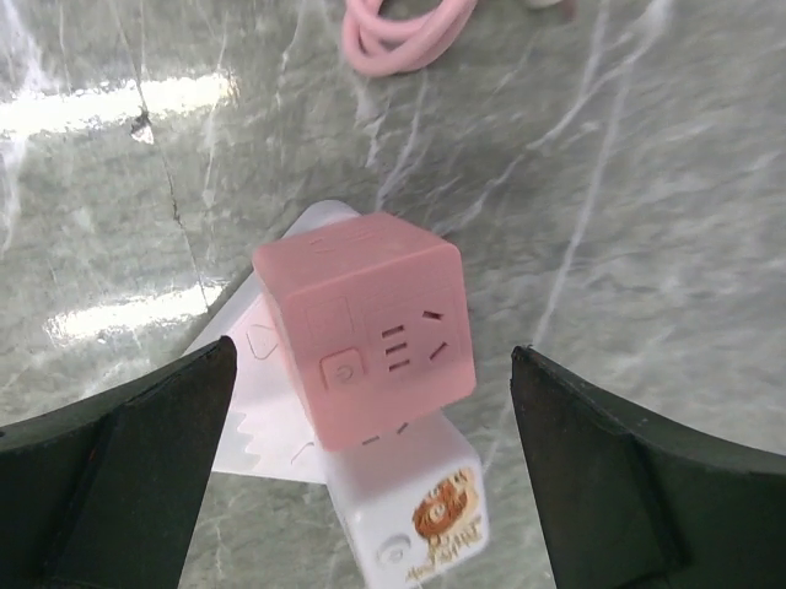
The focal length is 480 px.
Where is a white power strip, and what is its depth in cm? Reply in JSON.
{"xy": [265, 442], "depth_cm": 21.5}
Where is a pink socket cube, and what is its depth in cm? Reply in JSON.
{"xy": [366, 297], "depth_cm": 14.4}
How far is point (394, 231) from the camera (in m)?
0.166
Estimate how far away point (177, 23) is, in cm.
18.6
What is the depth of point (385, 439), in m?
0.195
